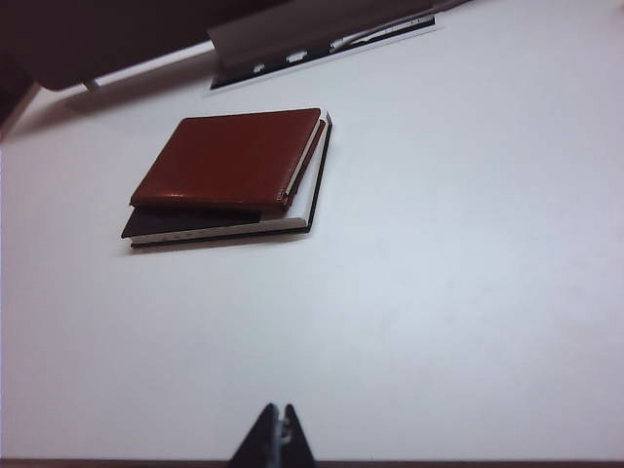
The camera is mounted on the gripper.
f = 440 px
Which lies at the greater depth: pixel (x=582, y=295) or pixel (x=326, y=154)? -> pixel (x=326, y=154)
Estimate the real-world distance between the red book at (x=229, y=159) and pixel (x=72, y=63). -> 564 millimetres
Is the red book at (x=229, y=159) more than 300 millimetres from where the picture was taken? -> yep
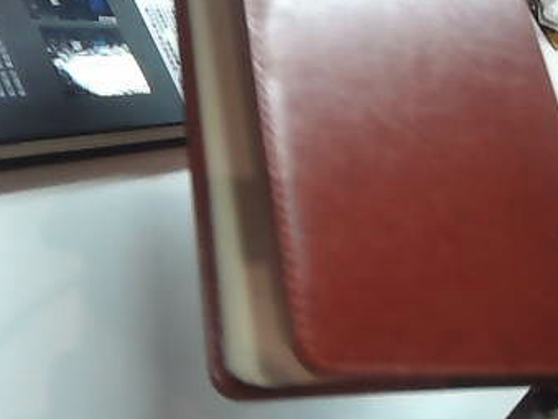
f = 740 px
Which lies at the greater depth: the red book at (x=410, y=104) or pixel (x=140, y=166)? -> pixel (x=140, y=166)
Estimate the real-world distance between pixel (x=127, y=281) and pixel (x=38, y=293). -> 41 millimetres
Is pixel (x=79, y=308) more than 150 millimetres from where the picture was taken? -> yep
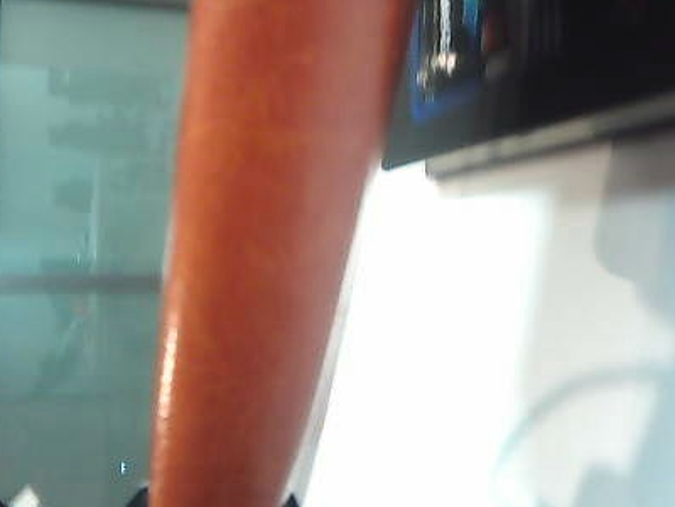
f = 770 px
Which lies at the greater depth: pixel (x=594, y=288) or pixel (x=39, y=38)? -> pixel (x=39, y=38)
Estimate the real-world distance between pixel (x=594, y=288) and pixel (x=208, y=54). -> 165 millimetres
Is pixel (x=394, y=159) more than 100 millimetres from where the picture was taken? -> yep
